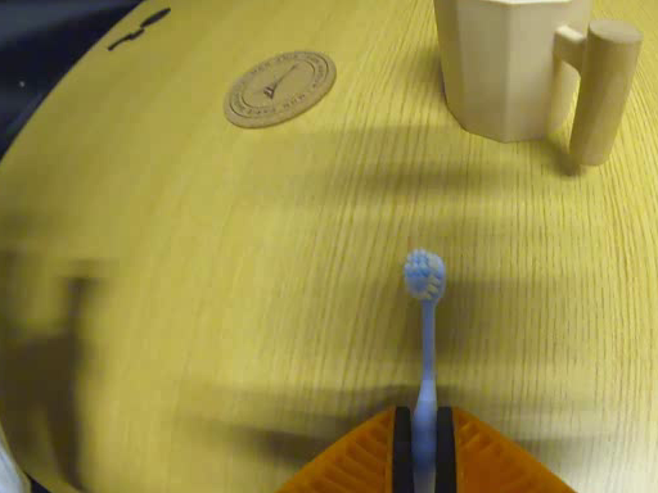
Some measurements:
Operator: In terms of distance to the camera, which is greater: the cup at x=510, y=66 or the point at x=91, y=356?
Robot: The point at x=91, y=356, it's more distant.
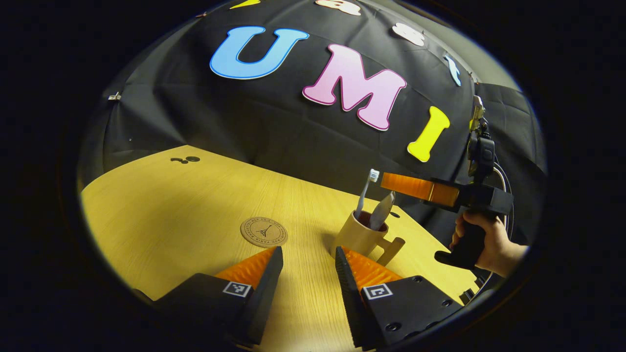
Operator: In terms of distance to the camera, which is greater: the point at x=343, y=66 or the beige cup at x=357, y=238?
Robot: The point at x=343, y=66, it's more distant.
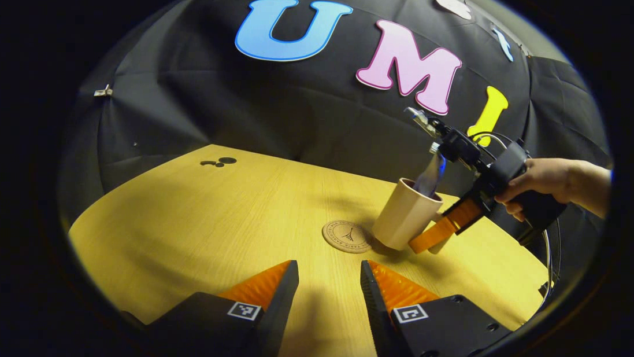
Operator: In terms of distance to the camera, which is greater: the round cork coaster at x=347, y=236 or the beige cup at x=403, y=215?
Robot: The round cork coaster, it's more distant.
